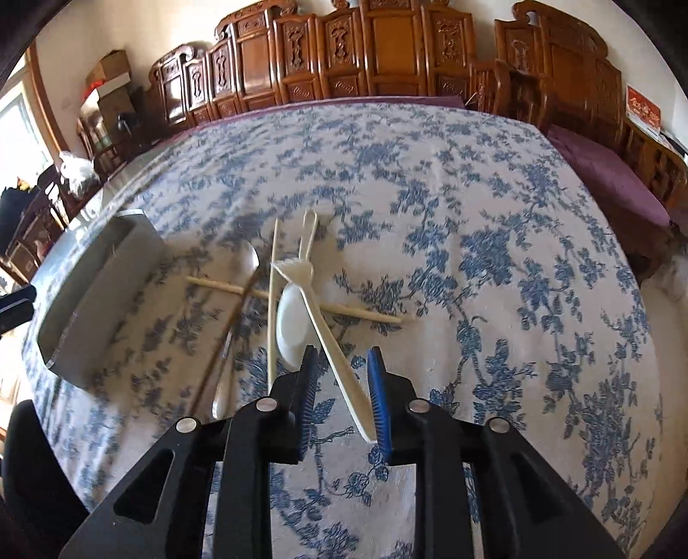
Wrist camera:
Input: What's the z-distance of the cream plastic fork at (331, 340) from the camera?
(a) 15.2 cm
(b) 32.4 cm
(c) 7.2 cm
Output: (a) 15.2 cm
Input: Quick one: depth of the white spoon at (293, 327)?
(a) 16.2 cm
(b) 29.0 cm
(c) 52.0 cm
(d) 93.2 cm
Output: (a) 16.2 cm
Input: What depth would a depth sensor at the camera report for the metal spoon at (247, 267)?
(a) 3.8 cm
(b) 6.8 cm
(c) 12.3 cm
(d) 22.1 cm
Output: (d) 22.1 cm
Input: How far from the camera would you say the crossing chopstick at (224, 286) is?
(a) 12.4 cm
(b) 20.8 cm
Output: (b) 20.8 cm
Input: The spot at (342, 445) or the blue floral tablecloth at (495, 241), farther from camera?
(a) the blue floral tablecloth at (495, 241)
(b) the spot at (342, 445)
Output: (a) the blue floral tablecloth at (495, 241)
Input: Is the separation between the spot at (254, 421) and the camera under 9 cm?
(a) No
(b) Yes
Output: (b) Yes
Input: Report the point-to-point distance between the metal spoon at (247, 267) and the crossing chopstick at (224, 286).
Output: 2.7 cm
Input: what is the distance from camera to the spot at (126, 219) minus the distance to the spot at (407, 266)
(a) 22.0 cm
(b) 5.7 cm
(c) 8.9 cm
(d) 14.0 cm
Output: (b) 5.7 cm
